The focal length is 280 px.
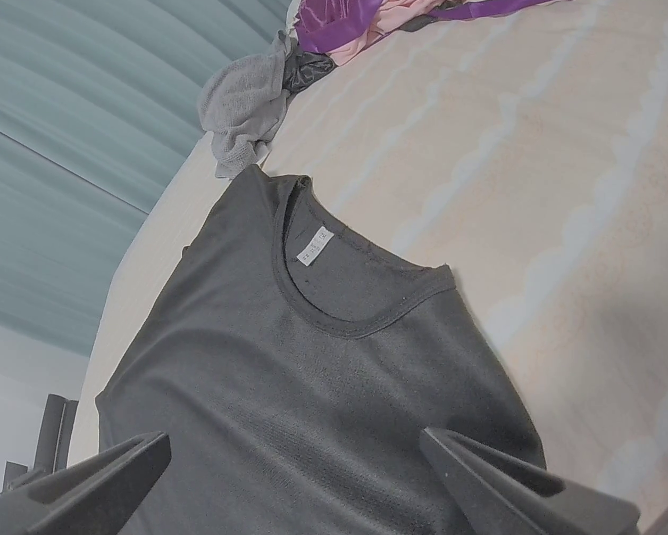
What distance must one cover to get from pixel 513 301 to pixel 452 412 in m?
0.054

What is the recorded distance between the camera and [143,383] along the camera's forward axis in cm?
29.9

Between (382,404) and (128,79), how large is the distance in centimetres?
170.2

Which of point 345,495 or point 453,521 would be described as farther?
point 345,495

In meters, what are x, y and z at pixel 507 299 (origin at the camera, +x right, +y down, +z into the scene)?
(0.078, 0.013, 0.115)

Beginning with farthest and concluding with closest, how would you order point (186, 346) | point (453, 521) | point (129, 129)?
point (129, 129), point (186, 346), point (453, 521)

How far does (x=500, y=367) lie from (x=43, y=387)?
280.1cm

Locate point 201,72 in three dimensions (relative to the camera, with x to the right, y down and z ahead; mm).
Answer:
(-632, -1023, 1161)

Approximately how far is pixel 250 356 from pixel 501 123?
0.770ft

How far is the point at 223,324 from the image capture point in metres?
0.234

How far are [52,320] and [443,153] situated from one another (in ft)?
8.948

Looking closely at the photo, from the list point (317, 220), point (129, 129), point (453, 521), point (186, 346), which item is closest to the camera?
point (453, 521)

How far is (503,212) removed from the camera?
5.30 inches

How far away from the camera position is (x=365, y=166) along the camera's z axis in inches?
8.79

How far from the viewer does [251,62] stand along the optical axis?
398 mm

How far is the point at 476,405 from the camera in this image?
9.7cm

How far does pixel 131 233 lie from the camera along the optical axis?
1.460 m

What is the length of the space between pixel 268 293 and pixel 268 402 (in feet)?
0.284

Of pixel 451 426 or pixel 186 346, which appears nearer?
pixel 451 426

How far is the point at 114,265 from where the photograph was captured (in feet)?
4.981

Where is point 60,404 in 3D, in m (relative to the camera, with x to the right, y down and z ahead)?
(-2.088, 1.026, 1.311)

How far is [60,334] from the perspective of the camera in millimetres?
1596

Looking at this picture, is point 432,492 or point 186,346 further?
point 186,346
